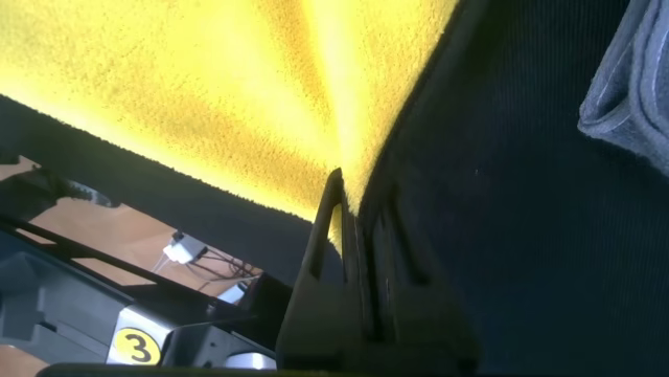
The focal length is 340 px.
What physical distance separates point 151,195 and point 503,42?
0.844ft

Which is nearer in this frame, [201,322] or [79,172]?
[79,172]

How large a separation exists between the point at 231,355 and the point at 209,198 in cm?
18.8

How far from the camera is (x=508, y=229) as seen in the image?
20.8 centimetres

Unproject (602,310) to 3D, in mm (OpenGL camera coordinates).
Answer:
(177, -77, -220)

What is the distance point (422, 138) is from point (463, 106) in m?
0.03

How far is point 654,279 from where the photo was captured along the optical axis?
20.2 cm

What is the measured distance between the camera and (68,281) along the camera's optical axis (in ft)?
1.03

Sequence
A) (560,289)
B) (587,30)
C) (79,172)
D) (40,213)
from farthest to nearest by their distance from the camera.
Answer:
(40,213) → (79,172) → (560,289) → (587,30)

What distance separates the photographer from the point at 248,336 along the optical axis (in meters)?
0.34

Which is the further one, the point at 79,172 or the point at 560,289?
the point at 79,172

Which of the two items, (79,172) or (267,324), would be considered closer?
(79,172)

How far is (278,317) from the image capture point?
1.241 feet

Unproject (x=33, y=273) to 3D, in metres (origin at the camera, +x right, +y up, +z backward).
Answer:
(-0.282, -0.077, -0.317)

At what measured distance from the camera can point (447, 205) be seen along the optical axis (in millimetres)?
210

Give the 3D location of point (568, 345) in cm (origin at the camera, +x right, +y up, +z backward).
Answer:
(16.8, -10.9, -23.9)

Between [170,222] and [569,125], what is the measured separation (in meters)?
0.28

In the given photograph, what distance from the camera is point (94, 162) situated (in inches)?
10.28

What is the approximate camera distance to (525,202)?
19.8 cm

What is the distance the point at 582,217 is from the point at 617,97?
0.07 m

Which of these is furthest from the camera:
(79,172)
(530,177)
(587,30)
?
(79,172)

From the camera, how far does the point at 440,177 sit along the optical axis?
0.20m

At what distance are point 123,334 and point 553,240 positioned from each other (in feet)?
1.22
